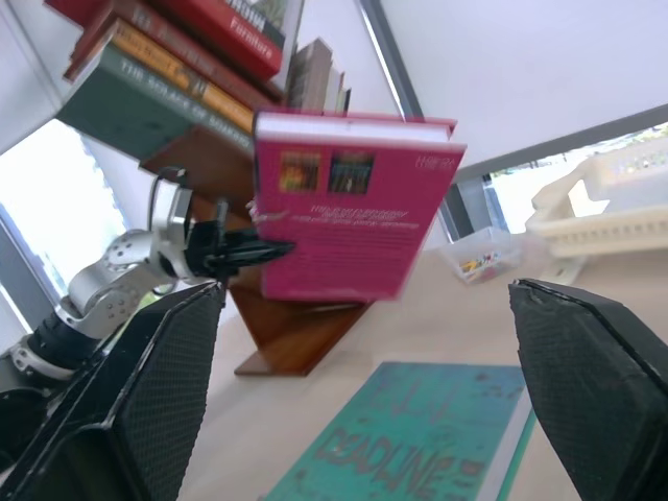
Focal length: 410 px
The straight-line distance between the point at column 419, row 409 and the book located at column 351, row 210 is 19.0 cm.
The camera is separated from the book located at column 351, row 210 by 38.2 cm.
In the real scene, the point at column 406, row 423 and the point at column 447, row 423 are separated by 3.8 cm, point to point.
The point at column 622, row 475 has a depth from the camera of 6.1 cm.
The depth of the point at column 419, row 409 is 36.6 cm.
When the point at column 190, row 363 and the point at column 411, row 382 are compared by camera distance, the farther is the point at column 411, row 382.
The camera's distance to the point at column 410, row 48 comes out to 89.8 cm.
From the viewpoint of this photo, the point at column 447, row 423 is 33.4 cm away.
